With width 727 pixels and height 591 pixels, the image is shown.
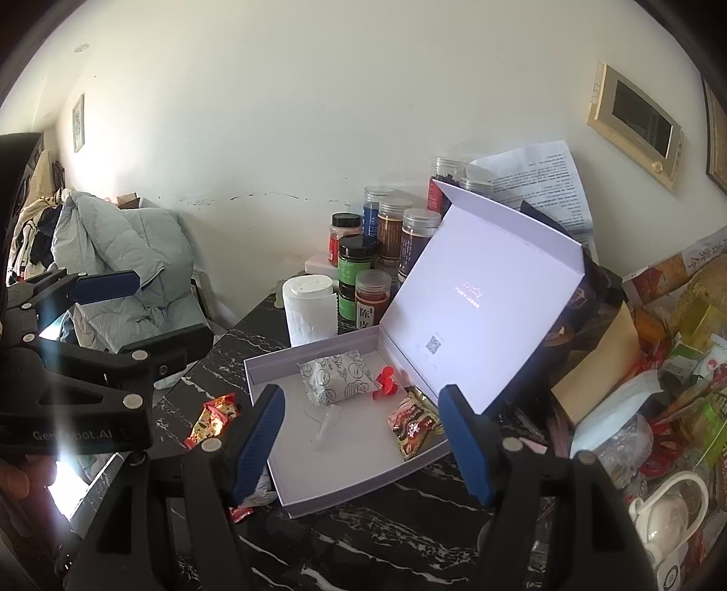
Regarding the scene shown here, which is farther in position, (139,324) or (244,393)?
(139,324)

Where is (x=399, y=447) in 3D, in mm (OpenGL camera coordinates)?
(51, -173, -335)

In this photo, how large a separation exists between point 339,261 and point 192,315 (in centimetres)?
67.2

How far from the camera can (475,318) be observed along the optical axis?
319 mm

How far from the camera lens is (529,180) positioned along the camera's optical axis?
37.7 cm

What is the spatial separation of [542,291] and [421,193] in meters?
0.332

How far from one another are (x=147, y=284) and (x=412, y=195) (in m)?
0.761

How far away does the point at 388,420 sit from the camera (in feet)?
1.166

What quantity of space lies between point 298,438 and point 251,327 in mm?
268

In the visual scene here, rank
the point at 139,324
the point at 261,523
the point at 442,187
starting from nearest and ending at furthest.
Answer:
the point at 261,523 → the point at 442,187 → the point at 139,324

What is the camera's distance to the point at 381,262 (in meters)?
0.503

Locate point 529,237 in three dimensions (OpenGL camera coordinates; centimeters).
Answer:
(18.9, 8.7, -26.4)

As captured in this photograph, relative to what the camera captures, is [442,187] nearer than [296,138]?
Yes

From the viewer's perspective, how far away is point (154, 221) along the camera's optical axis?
28.17 inches

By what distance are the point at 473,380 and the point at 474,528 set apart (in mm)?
191

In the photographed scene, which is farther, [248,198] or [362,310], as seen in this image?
[248,198]

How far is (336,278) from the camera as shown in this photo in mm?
604

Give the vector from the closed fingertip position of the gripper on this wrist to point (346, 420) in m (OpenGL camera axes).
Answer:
(-0.020, -0.111, -0.243)

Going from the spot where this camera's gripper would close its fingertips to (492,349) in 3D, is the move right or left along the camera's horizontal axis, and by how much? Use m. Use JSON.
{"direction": "right", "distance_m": 0.149}

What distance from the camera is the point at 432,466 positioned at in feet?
1.048

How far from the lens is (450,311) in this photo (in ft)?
1.148

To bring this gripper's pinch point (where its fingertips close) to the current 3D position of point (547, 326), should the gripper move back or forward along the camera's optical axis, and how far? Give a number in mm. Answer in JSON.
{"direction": "forward", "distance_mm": 115}

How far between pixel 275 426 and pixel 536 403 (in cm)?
44.6

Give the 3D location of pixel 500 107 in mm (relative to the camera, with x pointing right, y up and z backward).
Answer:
(248, 367, -345)

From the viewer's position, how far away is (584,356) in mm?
298

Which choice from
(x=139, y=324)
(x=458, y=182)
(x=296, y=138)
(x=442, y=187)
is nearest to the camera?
(x=442, y=187)

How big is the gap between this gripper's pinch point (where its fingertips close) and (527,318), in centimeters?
22.7
